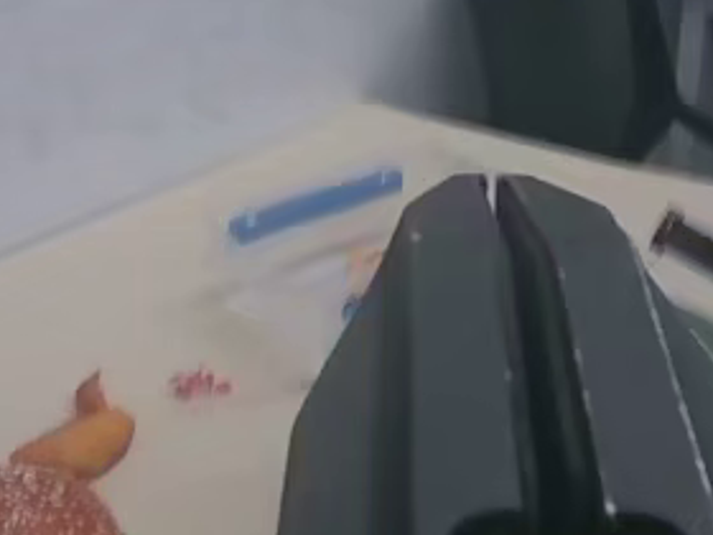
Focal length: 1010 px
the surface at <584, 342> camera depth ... 7 centimetres
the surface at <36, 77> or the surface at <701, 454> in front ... the surface at <701, 454>
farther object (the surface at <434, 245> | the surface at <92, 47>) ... the surface at <92, 47>
